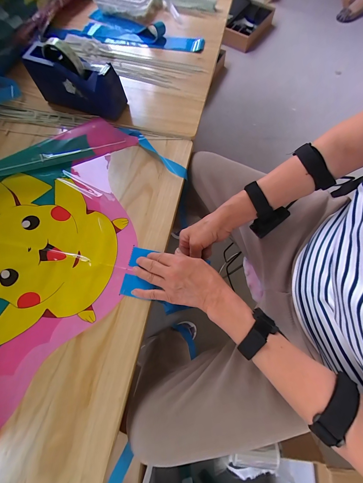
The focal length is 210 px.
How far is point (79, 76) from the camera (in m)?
0.450
